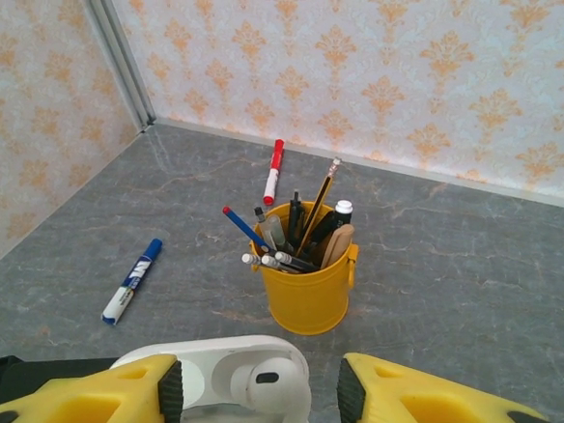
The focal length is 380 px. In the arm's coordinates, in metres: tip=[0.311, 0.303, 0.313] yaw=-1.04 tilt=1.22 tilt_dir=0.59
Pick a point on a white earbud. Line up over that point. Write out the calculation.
White earbud: pixel (270, 386)
Going straight down, the gripper lands at: (271, 398)
Gap right in the image ≈ -0.001 m
Gap up in the image ≈ 0.003 m
Image right, in the arm's axes = (cos(yaw), sin(yaw)) = (cos(-1.04), sin(-1.04)) = (0.506, -0.862)
Image up, in the arm's axes = (-sin(yaw), cos(yaw)) = (0.862, 0.506)
Move = gap right * image right + gap up * image up = -0.001 * (0.506, -0.862) + 0.003 * (0.862, 0.506) = (0.002, 0.002) m
Goal = tip + move = (0.311, 0.303) + (0.002, 0.002) = (0.313, 0.305) m
Length of the move = sqrt(0.002^2 + 0.002^2) = 0.003 m
Lined up to begin with (within 0.02 m)? 0.003 < 0.02, so yes
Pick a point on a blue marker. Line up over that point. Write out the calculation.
Blue marker: pixel (125, 294)
Going straight down, the gripper lands at: (271, 398)
Gap right in the image ≈ -0.215 m
Gap up in the image ≈ 0.226 m
Image right, in the arm's axes = (cos(yaw), sin(yaw)) = (cos(-1.04), sin(-1.04)) = (0.506, -0.862)
Image up, in the arm's axes = (-sin(yaw), cos(yaw)) = (0.862, 0.506)
Move = gap right * image right + gap up * image up = -0.215 * (0.506, -0.862) + 0.226 * (0.862, 0.506) = (0.086, 0.300) m
Goal = tip + move = (0.311, 0.303) + (0.086, 0.300) = (0.397, 0.603) m
Length of the move = sqrt(0.086^2 + 0.300^2) = 0.312 m
Lined up to begin with (within 0.02 m)? 0.312 >= 0.02, so no
